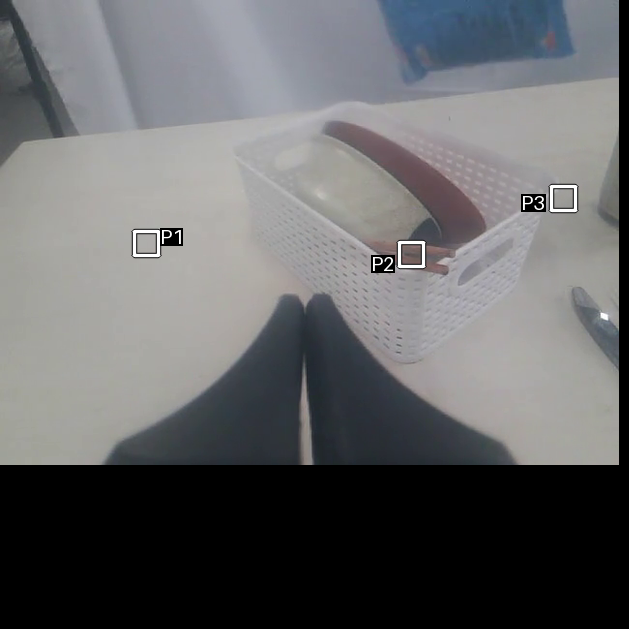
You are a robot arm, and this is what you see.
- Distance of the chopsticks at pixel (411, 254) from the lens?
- The camera is 11.1 inches from the chopsticks at pixel (411, 254).
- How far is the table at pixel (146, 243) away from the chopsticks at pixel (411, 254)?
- Estimated: 10.8 inches.
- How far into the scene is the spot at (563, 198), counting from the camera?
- Looks like 18.1 inches.
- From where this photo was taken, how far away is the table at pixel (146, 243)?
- 17.8 inches.
